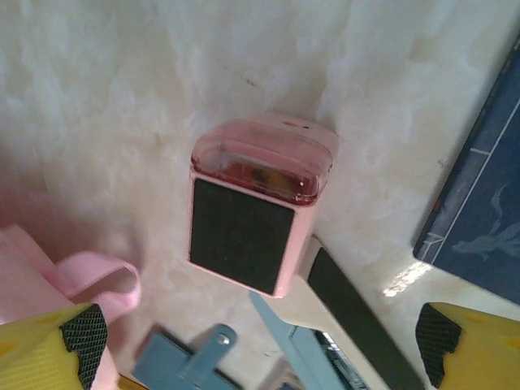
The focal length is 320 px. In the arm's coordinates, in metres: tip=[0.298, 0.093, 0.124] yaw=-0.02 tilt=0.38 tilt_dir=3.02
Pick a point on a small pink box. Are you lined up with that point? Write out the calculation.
Small pink box: pixel (255, 203)
Going straight down, the gripper lands at: (298, 249)
Offset right in the picture ≈ -0.017 m
Offset up in the picture ≈ 0.019 m
Picture right, in the arm's axes = (cos(yaw), sin(yaw)) = (cos(-0.02), sin(-0.02)) = (1.000, -0.020)
Picture up, in the arm's axes = (-sin(yaw), cos(yaw)) = (0.020, 1.000)
Move = offset right × picture right + offset up × picture up = -0.017 × (1.000, -0.020) + 0.019 × (0.020, 1.000) = (-0.017, 0.019) m
New position = tip + move = (0.298, 0.093) + (-0.017, 0.019) = (0.281, 0.112) m
Length of the move = √((-0.017)² + 0.019²) = 0.025 m
Lined up (within 0.02 m)? 0.025 ≥ 0.02, so no
